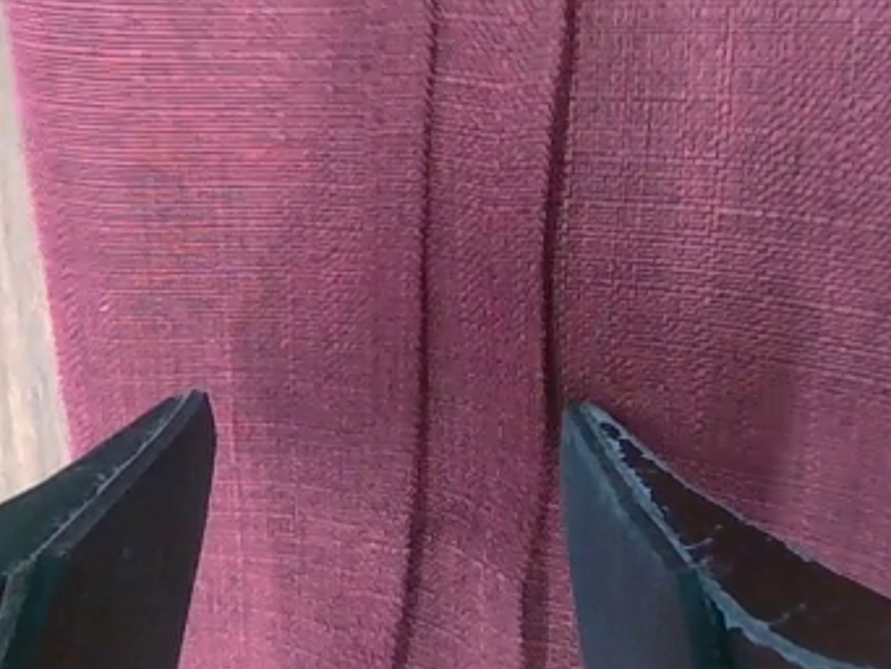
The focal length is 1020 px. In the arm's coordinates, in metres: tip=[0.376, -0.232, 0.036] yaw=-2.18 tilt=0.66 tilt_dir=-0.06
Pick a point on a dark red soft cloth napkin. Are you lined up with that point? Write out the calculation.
Dark red soft cloth napkin: at (717, 32)
Where the gripper would land if lowered straight down: (403, 405)
Gap right in the picture ≈ 0.041 m
Gap up in the picture ≈ 0.057 m
Picture right, in the arm's axes = (cos(yaw), sin(yaw)) = (cos(-2.18), sin(-2.18)) = (-0.572, -0.820)
Picture up, in the arm's axes = (-sin(yaw), cos(yaw)) = (0.820, -0.572)
Move = gap right * picture right + gap up * picture up = 0.041 * (-0.572, -0.820) + 0.057 * (0.820, -0.572) = (0.023, -0.066) m
Target = tip + move = (0.376, -0.232) + (0.023, -0.066) = (0.399, -0.298) m
Length of the move = sqrt(0.023^2 + (-0.066)^2) = 0.070 m
Lined up (within 0.02 m)? 0.070 >= 0.02, so no
